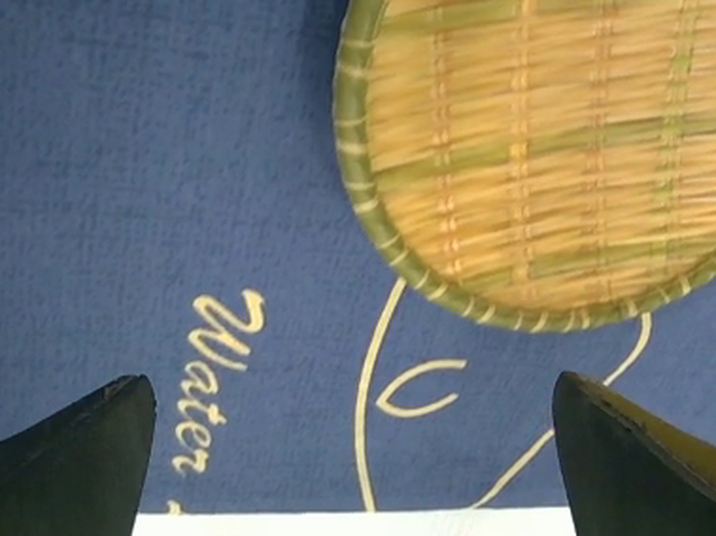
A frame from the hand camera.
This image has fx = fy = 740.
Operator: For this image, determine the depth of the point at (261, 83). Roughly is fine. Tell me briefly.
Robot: The camera is 22 cm from the point at (261, 83).
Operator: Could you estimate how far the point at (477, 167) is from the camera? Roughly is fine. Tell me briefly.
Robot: Its depth is about 24 cm.
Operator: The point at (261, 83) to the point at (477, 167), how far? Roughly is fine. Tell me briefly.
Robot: Close to 7 cm.
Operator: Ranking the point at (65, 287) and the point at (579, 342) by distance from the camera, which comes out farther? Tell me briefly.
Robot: The point at (579, 342) sits farther back.
